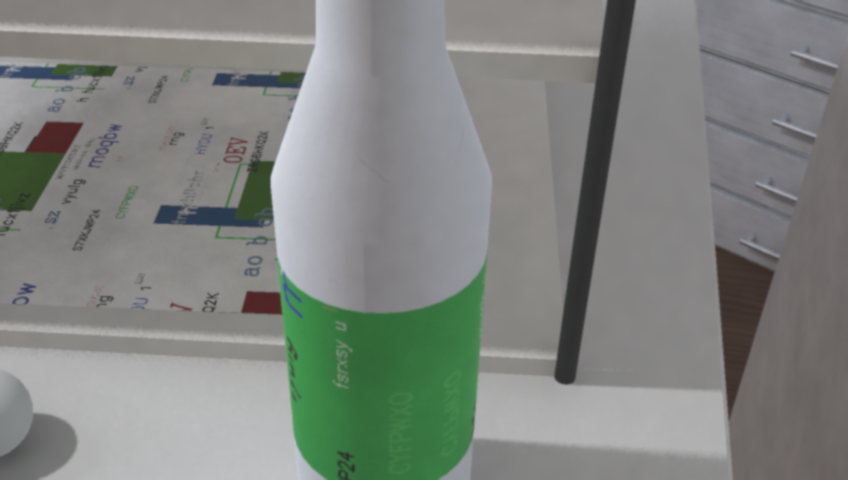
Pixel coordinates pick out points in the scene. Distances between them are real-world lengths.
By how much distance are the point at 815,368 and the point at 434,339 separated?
64.7 cm

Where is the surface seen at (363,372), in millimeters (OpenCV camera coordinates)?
(-17, 37, 274)

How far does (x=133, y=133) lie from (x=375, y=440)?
0.296m

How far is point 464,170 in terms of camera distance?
0.825ft

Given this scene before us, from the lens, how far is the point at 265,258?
444 mm

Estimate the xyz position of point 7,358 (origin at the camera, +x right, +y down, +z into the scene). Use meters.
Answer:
(-0.170, 0.048, 0.405)

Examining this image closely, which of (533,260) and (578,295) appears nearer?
(578,295)

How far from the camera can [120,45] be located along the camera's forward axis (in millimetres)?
322

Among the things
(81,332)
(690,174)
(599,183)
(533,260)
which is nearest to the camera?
(599,183)

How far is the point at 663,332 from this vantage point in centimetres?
42.5

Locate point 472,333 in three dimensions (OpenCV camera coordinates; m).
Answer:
(0.014, 0.027, 0.285)

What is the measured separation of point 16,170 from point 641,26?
0.400 meters

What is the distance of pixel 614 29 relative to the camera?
30.4 centimetres

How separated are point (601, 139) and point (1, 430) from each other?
0.758 feet

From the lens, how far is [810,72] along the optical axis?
1.500 m

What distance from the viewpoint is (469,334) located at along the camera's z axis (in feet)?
0.930

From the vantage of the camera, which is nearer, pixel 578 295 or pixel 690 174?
pixel 578 295

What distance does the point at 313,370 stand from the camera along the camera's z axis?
0.283 m

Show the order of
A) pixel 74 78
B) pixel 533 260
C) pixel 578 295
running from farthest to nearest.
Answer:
pixel 74 78 → pixel 533 260 → pixel 578 295

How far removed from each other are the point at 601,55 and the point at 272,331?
179mm

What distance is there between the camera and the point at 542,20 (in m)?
0.335

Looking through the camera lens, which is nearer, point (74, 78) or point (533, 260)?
point (533, 260)

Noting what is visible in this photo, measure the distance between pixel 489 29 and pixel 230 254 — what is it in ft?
0.581
